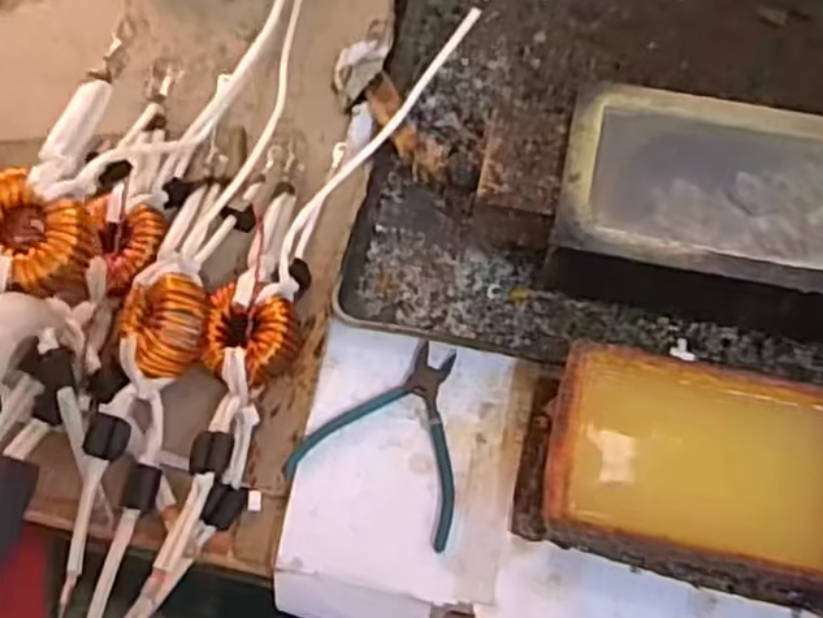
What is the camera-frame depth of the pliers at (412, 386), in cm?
61.0
